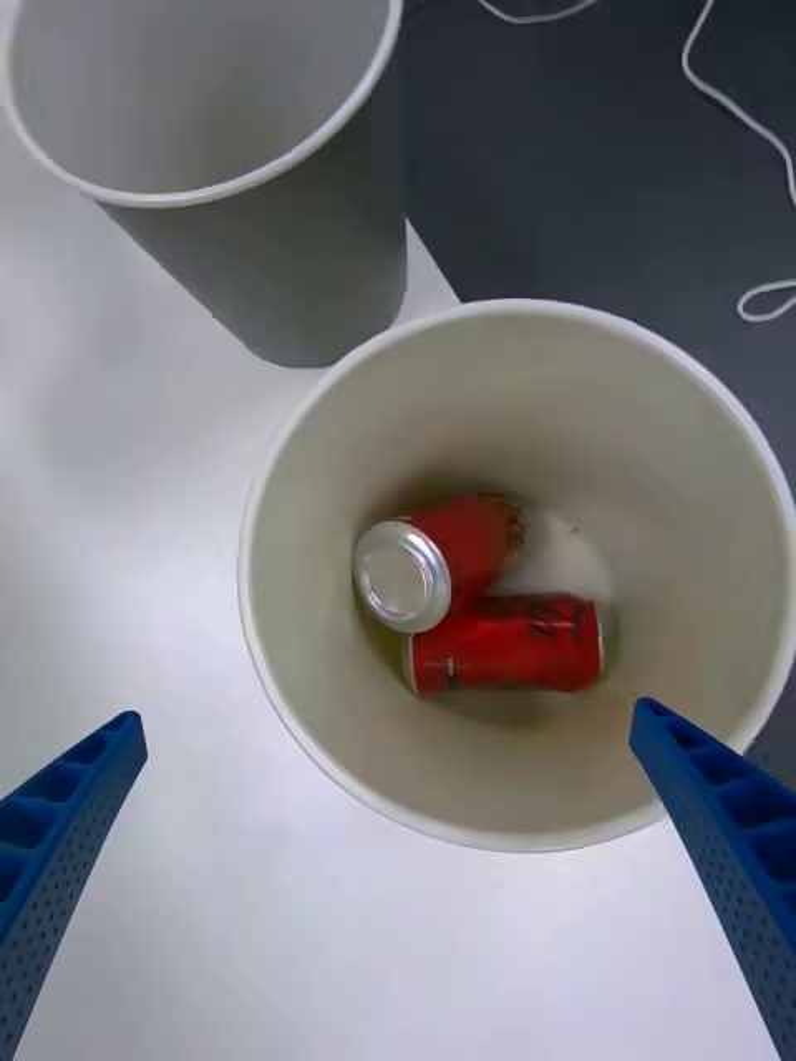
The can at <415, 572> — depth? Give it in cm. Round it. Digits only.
36
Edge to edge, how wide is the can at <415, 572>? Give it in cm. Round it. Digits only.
6
